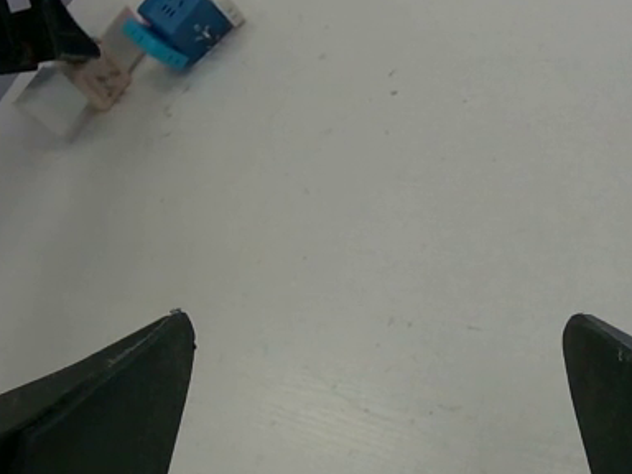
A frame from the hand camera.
Please report the distance between the lens and the spot at pixel [137, 81]. (in cm) Answer in a sentence. -> The spot at pixel [137, 81] is at a depth of 78.0 centimetres.
Which one's further back, the spot at pixel [571, 7] or the spot at pixel [575, 344]? Answer in a sentence. -> Of the spot at pixel [571, 7] and the spot at pixel [575, 344], the one with the larger depth is the spot at pixel [571, 7].
Let me check the distance from the spot at pixel [315, 53] to the spot at pixel [575, 344]. (in cm) Answer in a sentence. -> From the spot at pixel [315, 53] to the spot at pixel [575, 344] it is 58.2 centimetres.
Roughly how far is the spot at pixel [326, 346] from the spot at pixel [255, 399] in the actual scene? (in cm) Answer in a sentence. -> The distance of the spot at pixel [326, 346] from the spot at pixel [255, 399] is about 6.6 centimetres.
How far away from the viewer does the spot at pixel [216, 404] sit? (in cm) Answer in a sentence. -> The picture puts the spot at pixel [216, 404] at a depth of 50.1 centimetres.
